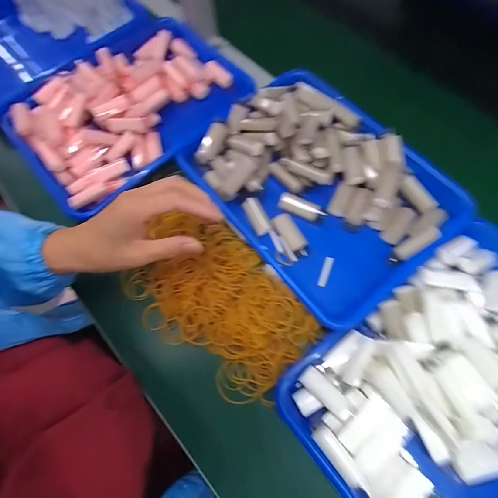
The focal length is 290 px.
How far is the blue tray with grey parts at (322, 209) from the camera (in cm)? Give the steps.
Opposite edges: (233, 105), (396, 285)
Actual size ≈ 33.5 cm
Apparent size = √((396 − 233)² + (285 − 105)²) = 243 px
Distance from the camera = focal length × actual size ÷ apparent size = 290 × 33.5 ÷ 243 = 40.0 cm
